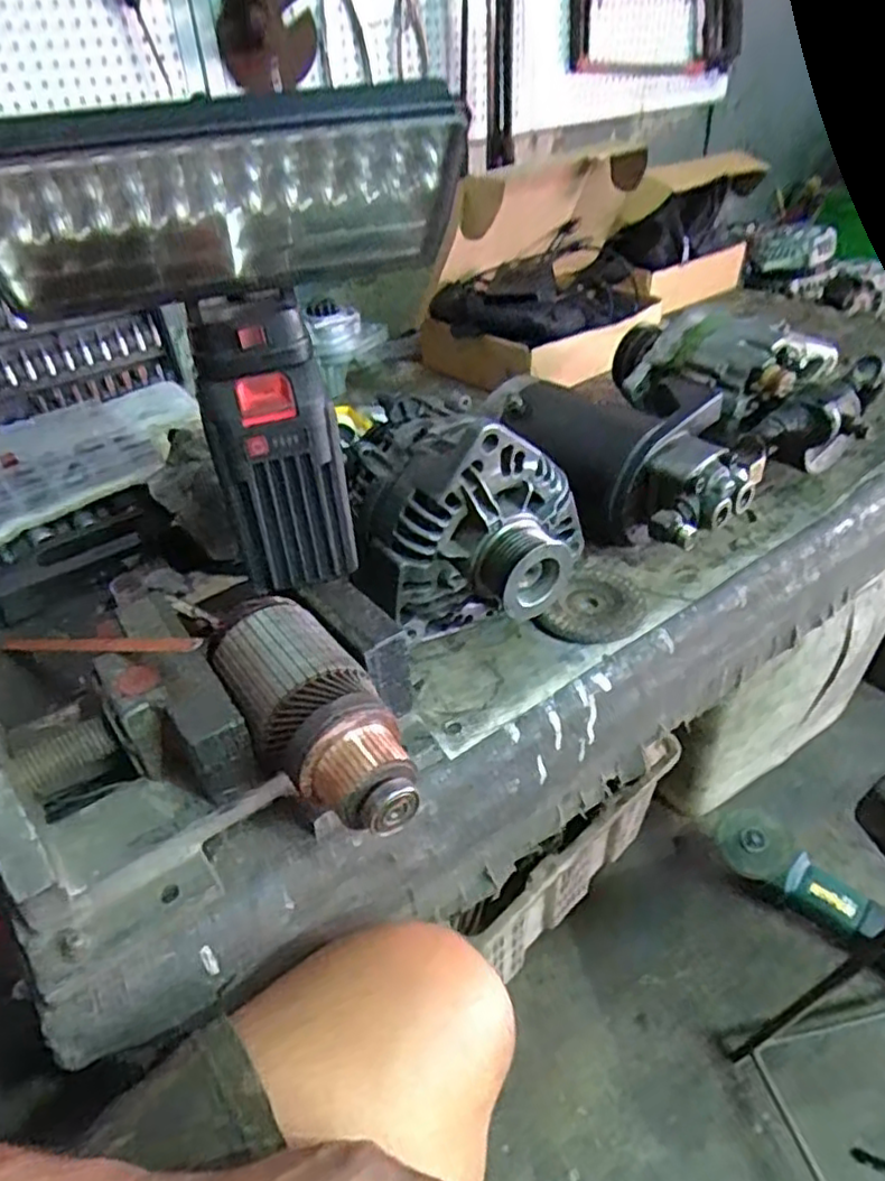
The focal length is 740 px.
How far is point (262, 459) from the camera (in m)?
0.43
